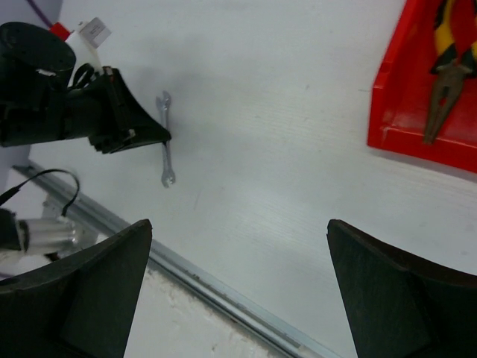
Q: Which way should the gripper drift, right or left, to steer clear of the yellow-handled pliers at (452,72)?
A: Left
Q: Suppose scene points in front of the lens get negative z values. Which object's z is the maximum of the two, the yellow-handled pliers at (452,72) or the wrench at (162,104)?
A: The yellow-handled pliers
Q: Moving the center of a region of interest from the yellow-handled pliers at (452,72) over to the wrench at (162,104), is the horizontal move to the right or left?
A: Left
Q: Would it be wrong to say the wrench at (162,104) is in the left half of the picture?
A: No
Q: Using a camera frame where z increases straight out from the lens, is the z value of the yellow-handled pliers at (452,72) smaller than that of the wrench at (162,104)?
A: Yes
